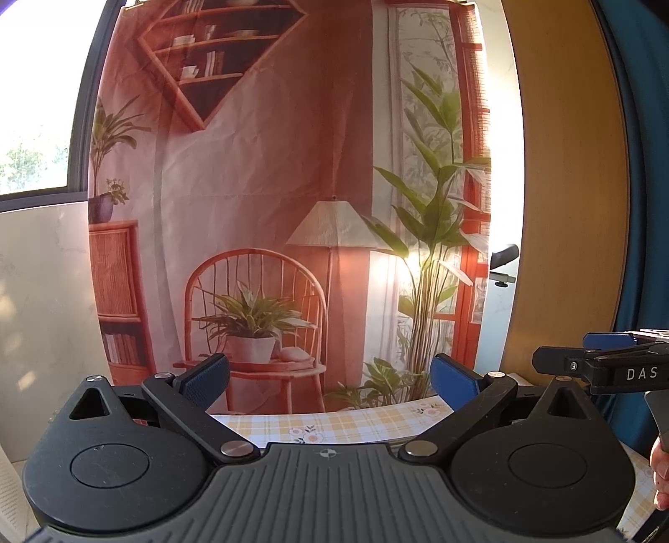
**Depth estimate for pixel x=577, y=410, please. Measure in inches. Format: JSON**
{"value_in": 2.5}

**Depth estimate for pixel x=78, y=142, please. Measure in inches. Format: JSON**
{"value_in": 33.7}

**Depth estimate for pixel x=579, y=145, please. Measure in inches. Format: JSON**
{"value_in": 20.9}

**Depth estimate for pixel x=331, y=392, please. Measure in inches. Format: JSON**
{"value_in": 36.6}

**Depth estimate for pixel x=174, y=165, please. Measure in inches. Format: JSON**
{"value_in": 28.7}

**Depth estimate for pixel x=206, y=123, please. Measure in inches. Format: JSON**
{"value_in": 28.1}

